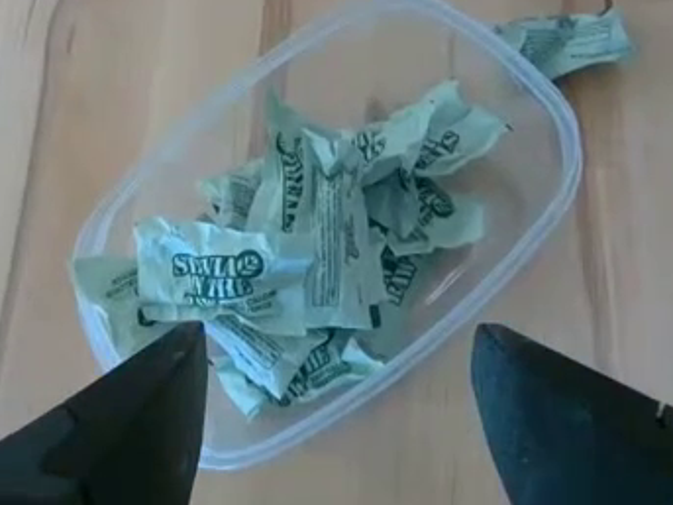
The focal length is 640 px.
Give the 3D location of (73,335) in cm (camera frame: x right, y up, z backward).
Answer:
(-9.7, -3.0, -22.7)

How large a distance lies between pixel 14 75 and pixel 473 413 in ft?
0.767

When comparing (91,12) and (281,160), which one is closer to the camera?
(281,160)

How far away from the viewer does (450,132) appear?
208mm

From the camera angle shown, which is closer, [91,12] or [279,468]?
[279,468]

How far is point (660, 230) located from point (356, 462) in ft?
0.393

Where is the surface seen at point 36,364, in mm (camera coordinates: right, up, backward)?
(-110, -41, -226)

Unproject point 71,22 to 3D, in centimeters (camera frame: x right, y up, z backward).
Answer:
(-11.8, 10.2, -27.1)

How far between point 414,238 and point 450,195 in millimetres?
20

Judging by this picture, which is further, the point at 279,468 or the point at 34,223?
the point at 34,223

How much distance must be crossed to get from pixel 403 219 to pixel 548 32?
0.087m

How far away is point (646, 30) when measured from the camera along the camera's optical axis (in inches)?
8.98

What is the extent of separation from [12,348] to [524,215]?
0.190 m

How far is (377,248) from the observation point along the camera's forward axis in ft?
0.639

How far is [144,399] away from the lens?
7.4cm

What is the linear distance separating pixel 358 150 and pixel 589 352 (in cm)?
9.3

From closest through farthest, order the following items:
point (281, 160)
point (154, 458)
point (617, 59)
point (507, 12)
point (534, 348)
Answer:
point (154, 458)
point (534, 348)
point (281, 160)
point (617, 59)
point (507, 12)

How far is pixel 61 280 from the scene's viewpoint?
23.4cm

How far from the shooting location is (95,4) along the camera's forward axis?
272mm

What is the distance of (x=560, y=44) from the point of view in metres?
0.222

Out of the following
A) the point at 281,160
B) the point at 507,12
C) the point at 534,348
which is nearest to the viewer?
the point at 534,348

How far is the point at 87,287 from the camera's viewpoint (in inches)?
6.98

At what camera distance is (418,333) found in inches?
8.19
